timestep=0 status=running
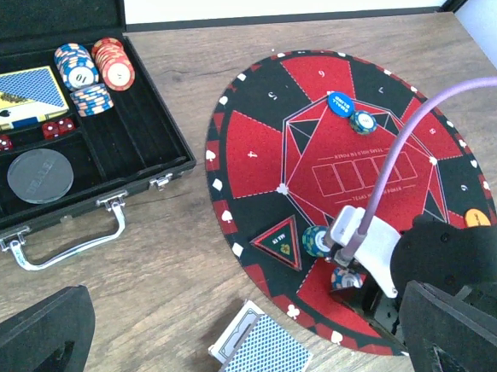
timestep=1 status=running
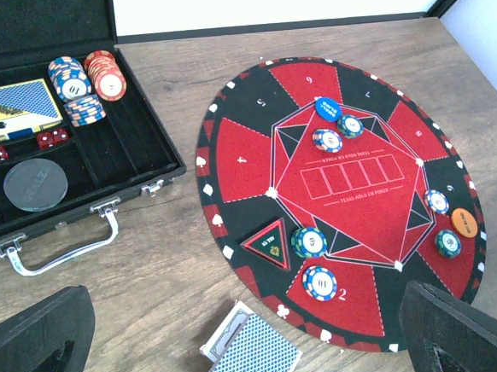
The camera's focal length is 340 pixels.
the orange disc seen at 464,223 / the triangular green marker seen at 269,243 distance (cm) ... 34.4
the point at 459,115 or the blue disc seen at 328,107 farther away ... point at 459,115
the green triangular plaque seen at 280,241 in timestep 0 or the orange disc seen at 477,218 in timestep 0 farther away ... orange disc
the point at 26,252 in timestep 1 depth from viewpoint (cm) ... 34.1
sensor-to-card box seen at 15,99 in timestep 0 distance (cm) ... 36.1
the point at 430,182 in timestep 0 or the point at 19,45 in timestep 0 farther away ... point at 430,182 in timestep 0
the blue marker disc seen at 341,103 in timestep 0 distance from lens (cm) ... 54.0
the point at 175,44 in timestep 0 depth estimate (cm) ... 49.6
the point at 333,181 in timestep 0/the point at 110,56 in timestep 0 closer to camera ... point at 110,56 in timestep 0
